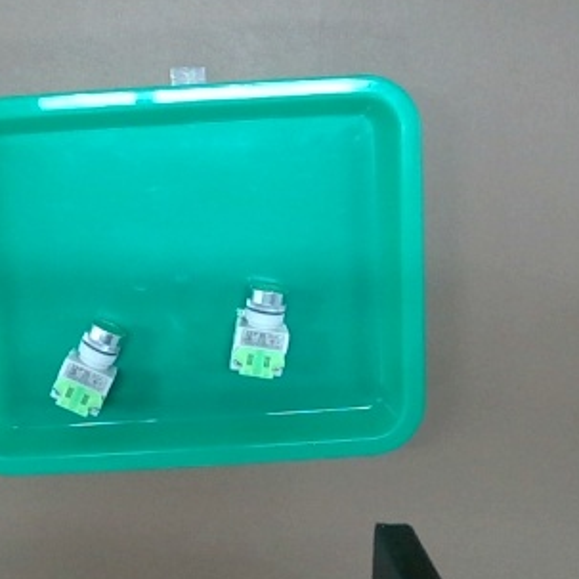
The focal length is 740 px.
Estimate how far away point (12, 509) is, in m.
0.565
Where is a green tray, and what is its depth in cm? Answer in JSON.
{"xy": [161, 213], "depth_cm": 52.9}
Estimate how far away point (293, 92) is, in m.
0.492
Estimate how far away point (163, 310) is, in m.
0.540
